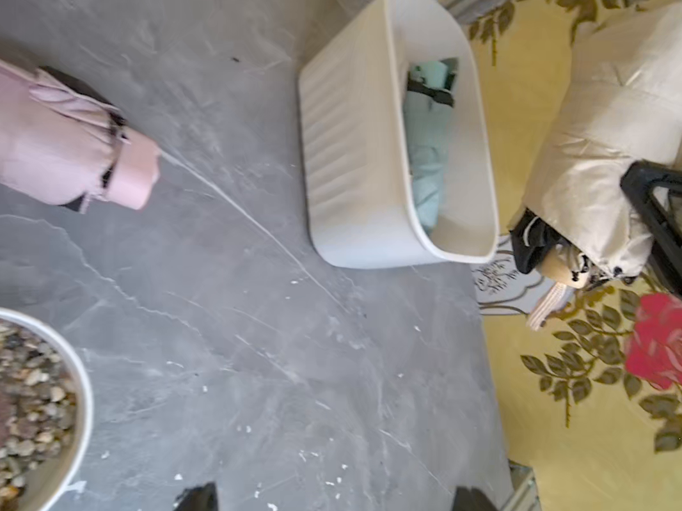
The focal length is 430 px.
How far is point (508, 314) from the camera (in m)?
0.727
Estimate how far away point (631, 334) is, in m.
0.610
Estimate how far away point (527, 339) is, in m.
0.711
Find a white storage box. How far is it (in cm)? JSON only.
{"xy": [366, 231], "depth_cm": 37.1}
